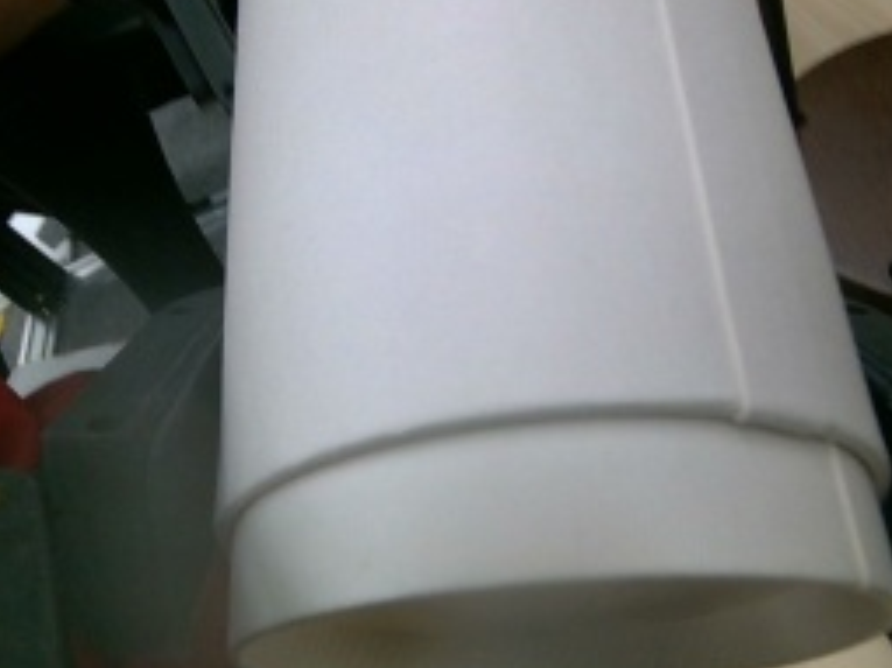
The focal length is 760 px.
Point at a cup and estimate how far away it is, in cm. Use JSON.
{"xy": [526, 271], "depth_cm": 5.9}
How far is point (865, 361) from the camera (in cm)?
7.8
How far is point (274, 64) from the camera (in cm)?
7.7
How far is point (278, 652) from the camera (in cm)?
7.3
